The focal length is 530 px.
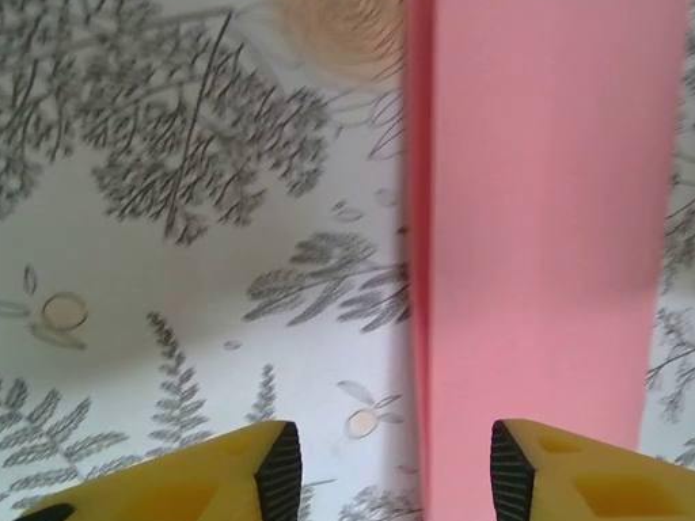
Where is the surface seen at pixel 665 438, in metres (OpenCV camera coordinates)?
(0.118, 0.066, 0.187)

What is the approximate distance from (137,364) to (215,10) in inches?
2.92

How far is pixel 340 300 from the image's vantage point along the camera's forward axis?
128 millimetres

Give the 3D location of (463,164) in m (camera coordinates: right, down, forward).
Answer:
(0.030, -0.024, 0.133)

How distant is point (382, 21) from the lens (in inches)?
4.65

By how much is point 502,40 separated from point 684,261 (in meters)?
0.103

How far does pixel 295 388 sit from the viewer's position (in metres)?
0.129

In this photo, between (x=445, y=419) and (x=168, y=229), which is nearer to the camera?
(x=168, y=229)

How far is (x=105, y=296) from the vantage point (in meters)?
0.109

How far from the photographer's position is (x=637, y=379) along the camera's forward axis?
0.174 m

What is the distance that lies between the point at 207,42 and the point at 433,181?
6.0cm

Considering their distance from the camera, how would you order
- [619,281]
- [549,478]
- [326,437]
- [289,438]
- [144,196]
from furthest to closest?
[619,281] → [326,437] → [144,196] → [289,438] → [549,478]

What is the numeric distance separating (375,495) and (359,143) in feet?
0.306

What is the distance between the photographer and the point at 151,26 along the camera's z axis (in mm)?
102

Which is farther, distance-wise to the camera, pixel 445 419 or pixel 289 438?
pixel 445 419

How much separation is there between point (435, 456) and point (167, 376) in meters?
0.077

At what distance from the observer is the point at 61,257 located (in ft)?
0.345

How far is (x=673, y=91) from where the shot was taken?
155mm

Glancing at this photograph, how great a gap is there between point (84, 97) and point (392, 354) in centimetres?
8.9

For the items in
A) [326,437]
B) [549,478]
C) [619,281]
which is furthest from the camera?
[619,281]

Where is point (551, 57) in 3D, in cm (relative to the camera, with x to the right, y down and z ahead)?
(5.5, -5.4, 13.7)

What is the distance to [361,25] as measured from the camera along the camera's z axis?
0.383 feet

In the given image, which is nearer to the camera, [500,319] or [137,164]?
[137,164]
